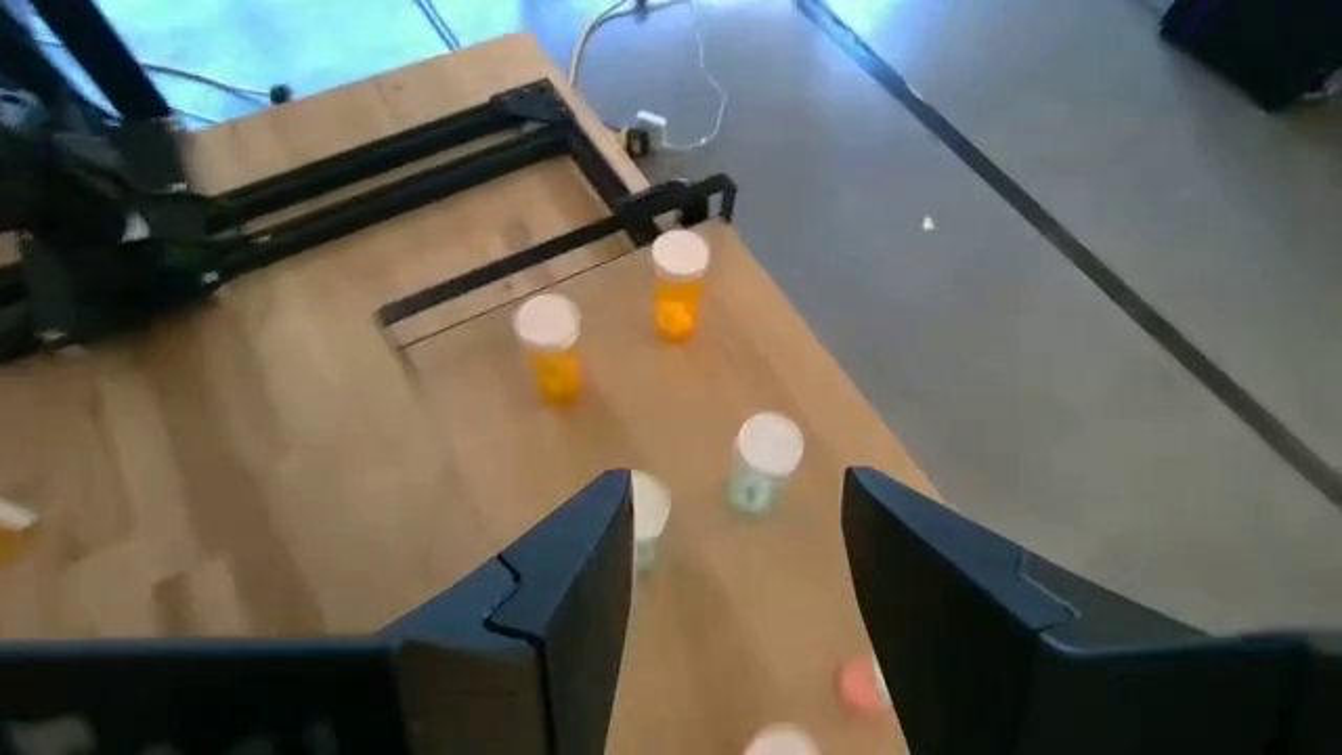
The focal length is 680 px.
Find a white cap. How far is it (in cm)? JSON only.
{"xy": [548, 313], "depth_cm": 29.3}
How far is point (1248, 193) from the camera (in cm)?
186.4
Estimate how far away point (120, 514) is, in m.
0.447
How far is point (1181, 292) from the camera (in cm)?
167.8
